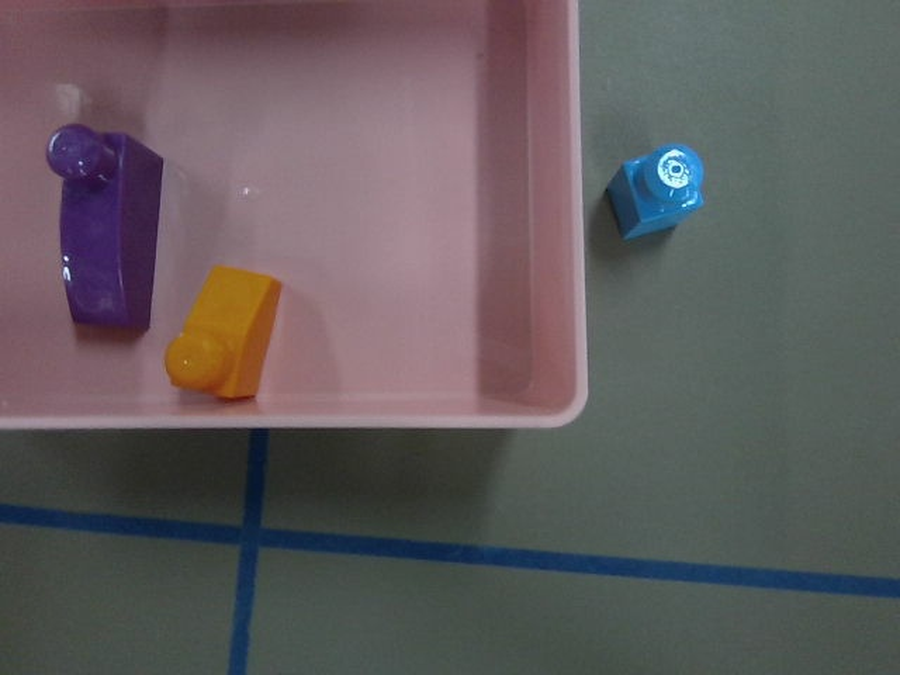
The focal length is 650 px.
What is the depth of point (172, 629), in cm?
33.8
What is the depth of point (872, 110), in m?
0.349
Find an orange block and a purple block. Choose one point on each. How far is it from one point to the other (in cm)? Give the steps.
Orange block: at (217, 357), depth: about 29.5 cm
Purple block: at (110, 175), depth: about 31.3 cm
Gap across the image: about 10.5 cm
Depth gap = 31.3 - 29.5 = 1.8 cm
Total distance = sqrt(gap across the image^2 + depth gap^2) = sqrt(10.5^2 + 1.8^2) = 10.7 cm
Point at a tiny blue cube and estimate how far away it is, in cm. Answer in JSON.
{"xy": [654, 190], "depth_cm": 29.8}
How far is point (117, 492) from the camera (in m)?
0.344
